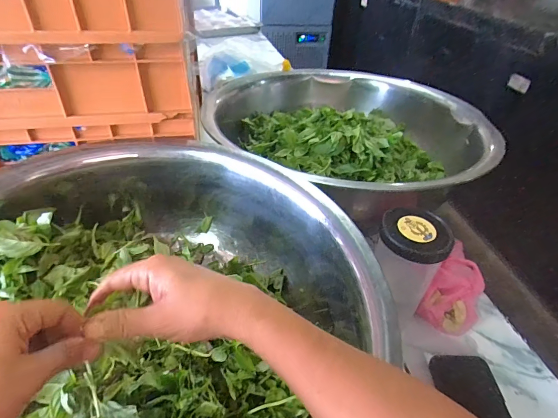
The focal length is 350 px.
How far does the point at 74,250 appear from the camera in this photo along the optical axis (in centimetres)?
43.0

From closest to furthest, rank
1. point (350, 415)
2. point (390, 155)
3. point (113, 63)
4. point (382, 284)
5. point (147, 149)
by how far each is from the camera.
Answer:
point (350, 415), point (382, 284), point (113, 63), point (147, 149), point (390, 155)

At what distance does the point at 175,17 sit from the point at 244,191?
259 mm

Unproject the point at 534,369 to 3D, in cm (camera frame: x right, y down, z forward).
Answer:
(36.7, 23.1, 50.1)

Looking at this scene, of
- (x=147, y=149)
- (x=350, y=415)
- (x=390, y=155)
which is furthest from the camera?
(x=390, y=155)

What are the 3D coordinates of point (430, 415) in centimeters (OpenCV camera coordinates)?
(10.6, 14.6, 24.5)

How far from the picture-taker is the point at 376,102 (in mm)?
919

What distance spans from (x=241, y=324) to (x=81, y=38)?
0.431 meters

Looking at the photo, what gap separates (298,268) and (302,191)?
114 mm

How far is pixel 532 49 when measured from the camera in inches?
57.01

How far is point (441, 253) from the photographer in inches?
16.64

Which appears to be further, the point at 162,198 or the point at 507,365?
the point at 162,198

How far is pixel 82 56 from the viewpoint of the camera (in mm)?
465

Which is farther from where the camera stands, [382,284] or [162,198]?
[162,198]

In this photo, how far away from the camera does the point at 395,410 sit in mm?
240

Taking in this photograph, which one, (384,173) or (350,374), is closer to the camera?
(350,374)

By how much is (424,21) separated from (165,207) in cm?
233.7

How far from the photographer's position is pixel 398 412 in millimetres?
240

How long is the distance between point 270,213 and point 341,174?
0.523 feet

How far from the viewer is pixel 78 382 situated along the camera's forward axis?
0.316 metres

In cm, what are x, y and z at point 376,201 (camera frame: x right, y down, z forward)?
(19.7, -1.5, 70.5)

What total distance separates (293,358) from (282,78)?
0.761 metres

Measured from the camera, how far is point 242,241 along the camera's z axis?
1.922ft
